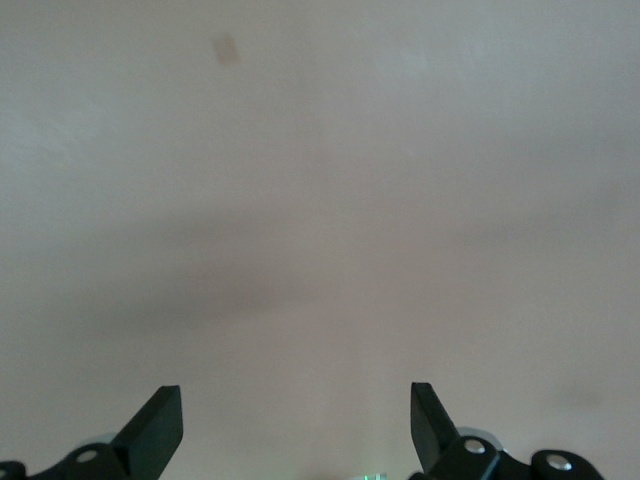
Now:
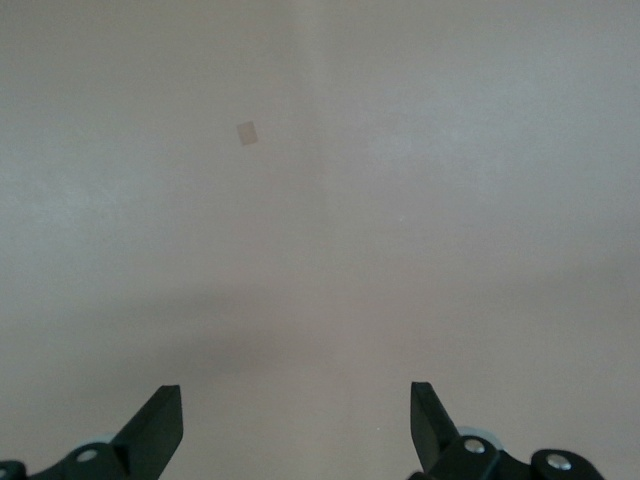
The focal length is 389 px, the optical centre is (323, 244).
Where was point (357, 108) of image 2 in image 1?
[359, 14]
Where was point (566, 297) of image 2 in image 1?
[588, 236]
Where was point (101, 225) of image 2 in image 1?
[63, 168]
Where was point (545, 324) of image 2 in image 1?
[562, 265]
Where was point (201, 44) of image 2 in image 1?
out of view
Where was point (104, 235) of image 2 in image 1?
[68, 179]
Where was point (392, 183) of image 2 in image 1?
[400, 109]
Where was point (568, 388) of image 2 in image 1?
[580, 329]
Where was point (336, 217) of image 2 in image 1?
[335, 151]
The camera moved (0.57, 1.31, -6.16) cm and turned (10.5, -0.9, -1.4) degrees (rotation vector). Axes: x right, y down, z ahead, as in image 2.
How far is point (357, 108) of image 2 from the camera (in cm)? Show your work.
Same point in image 1: (359, 14)
Lens distortion: small
Corrected for the turn = (359, 14) rotated by (-10.5, 0.9, 1.4) degrees = (366, 102)
Shift in x = 366 - 357 = 9 px, too small to triangulate
Estimated depth ≈ 53.0 cm
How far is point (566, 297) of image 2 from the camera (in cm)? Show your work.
Same point in image 1: (588, 236)
Lens distortion: small
Corrected for the turn = (588, 236) rotated by (-10.5, 0.9, 1.4) degrees = (600, 315)
Shift in x = 600 - 566 = 34 px
Pixels from centre = 600 - 323 = 277 px
Depth = (focal length * move right - pixels from centre * move ahead) / shift = (389 * 0.57 - 277 * (-6.16)) / 34 = (221.73 - (-1706.32)) / 34 = 1928.05 / 34 = 56.7 cm
